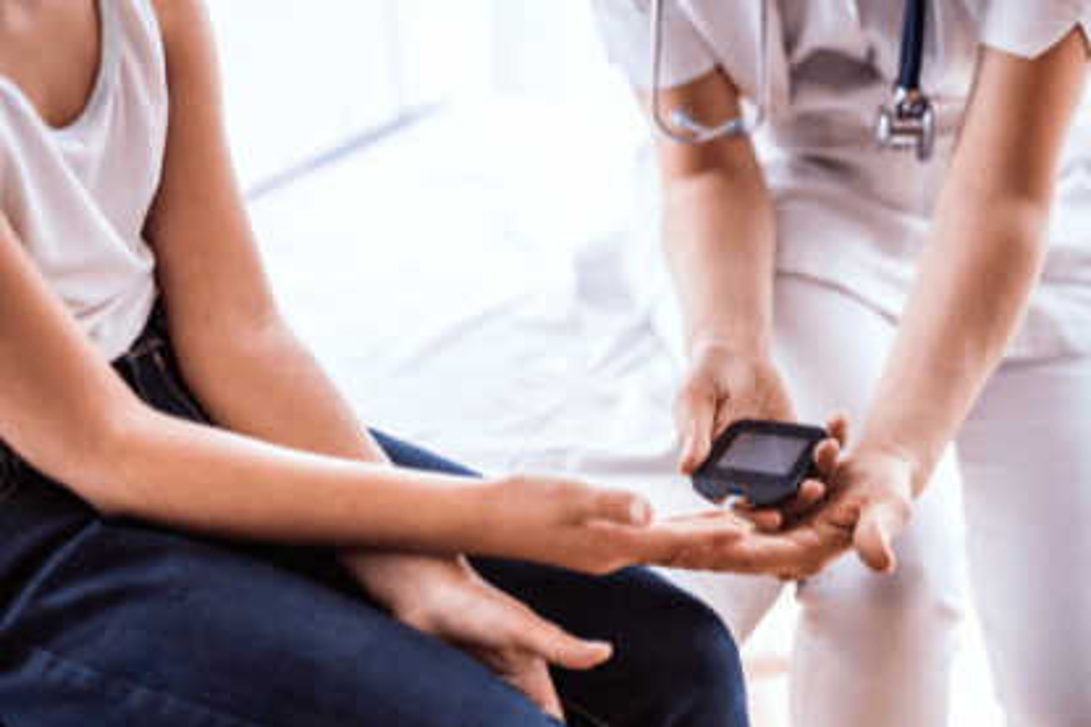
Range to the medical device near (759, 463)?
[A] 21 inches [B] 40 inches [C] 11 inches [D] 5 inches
B
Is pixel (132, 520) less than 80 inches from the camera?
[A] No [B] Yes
B
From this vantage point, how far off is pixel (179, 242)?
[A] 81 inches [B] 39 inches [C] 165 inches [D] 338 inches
B
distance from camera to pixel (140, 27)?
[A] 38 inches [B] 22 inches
A
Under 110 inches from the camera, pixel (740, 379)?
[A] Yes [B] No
A
